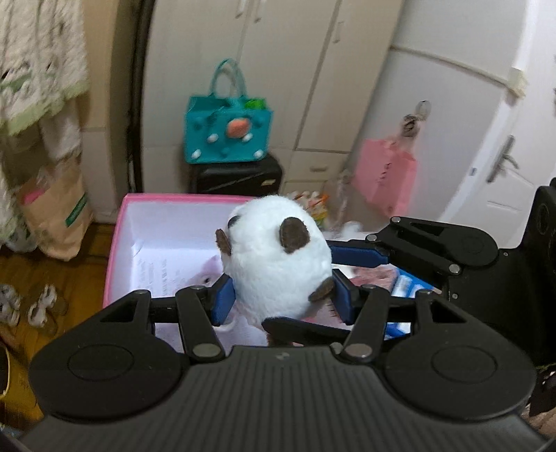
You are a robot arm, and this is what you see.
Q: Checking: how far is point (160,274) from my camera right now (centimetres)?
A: Approx. 35.6 cm.
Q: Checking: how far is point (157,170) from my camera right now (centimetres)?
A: Approx. 101.2 cm.
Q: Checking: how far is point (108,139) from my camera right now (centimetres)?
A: Approx. 92.9 cm.
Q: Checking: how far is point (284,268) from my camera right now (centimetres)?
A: Approx. 13.1 cm.
